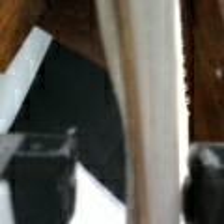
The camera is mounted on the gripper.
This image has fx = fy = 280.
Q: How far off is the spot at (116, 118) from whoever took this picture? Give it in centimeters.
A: Its depth is about 65.4 cm.
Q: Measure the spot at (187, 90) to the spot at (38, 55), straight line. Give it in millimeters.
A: I'd say 289 mm.
